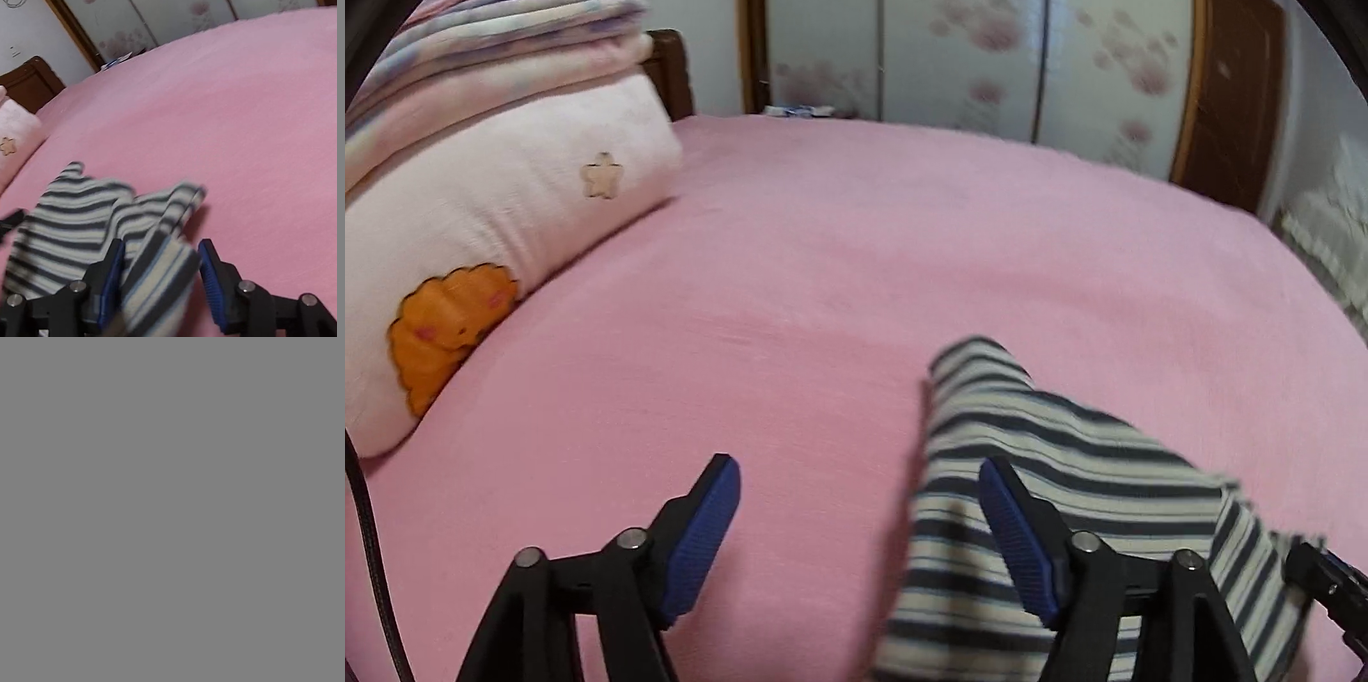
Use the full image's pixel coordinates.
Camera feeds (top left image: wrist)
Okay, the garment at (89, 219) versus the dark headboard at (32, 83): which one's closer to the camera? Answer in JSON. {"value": "garment"}
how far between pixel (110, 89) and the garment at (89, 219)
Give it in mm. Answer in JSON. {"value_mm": 712}
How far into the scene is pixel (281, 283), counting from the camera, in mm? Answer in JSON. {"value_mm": 114}
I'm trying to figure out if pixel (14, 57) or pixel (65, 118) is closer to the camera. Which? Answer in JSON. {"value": "pixel (65, 118)"}
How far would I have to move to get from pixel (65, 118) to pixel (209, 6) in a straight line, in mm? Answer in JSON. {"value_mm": 1366}
